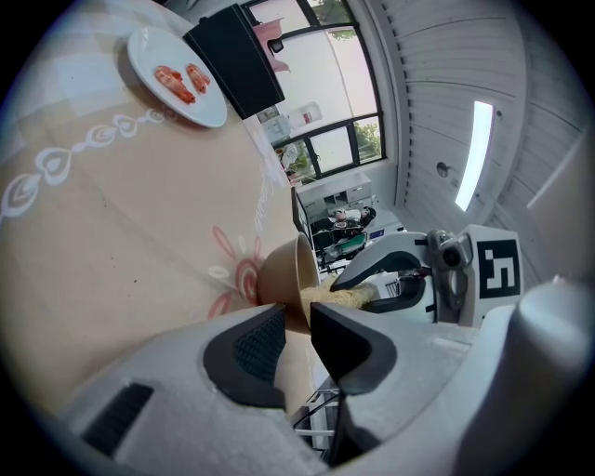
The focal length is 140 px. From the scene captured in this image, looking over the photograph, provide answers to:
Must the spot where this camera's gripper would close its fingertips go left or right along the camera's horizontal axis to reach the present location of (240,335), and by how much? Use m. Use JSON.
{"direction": "left", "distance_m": 0.037}

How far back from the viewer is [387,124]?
2.039 meters

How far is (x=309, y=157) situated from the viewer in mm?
2624

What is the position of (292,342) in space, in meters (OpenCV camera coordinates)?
(-0.007, 0.147, 0.165)

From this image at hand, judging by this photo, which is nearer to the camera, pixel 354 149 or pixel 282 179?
pixel 282 179

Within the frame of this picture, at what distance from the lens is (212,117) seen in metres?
0.122

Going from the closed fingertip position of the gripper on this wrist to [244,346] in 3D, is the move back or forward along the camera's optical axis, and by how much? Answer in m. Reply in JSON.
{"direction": "back", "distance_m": 0.052}

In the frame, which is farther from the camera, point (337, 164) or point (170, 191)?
point (337, 164)

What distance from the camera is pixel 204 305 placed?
0.249 ft

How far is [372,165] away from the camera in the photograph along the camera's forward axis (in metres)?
2.641

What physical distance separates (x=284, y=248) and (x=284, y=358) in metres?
0.130

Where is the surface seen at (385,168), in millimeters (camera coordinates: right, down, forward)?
(1893, -1441, 2584)

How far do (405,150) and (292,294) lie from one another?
11.262 ft

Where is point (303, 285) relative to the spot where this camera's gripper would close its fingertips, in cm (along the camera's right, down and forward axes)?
(0.0, 1.4, 7.2)

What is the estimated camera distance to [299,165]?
107.54 inches

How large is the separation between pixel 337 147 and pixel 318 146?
1.323 ft

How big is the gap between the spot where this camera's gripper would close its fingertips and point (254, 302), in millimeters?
53

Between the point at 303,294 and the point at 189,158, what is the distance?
0.161 metres

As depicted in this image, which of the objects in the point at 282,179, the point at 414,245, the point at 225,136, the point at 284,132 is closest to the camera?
the point at 414,245

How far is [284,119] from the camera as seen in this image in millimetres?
1604

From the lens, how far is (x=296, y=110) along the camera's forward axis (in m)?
1.621

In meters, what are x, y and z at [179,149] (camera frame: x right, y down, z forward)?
(-0.096, -0.070, 0.084)

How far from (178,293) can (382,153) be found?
12.122 ft

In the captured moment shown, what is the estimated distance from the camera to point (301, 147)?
2.462 metres

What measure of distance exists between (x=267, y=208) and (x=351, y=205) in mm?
2701

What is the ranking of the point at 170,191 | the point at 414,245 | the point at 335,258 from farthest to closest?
the point at 335,258, the point at 414,245, the point at 170,191
